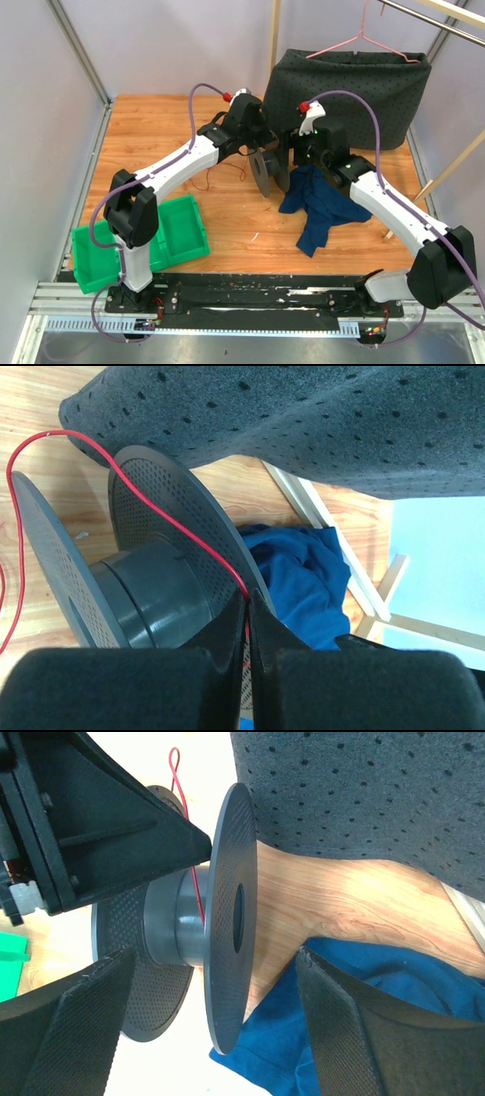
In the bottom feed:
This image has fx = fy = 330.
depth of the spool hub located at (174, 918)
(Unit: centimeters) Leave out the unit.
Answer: 21.8
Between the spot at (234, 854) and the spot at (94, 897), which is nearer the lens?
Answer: spot at (94, 897)
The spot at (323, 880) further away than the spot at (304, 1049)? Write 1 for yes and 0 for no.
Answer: 1
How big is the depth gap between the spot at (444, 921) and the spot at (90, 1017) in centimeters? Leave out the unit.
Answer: 23.1
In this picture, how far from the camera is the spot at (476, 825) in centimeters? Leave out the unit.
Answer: 17.7
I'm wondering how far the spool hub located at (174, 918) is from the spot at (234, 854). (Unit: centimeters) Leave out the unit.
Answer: 6.0
